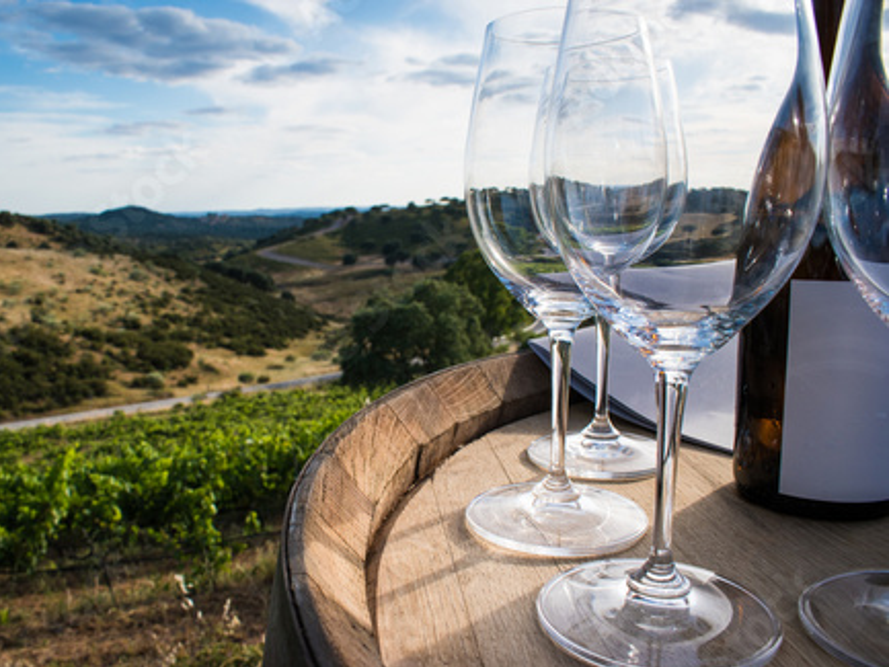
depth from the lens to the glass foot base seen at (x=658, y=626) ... 13 in
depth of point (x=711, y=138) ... 12 in
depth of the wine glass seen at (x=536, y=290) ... 17 in
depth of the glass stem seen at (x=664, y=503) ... 13 in
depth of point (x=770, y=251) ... 12 in
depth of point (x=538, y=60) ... 16 in
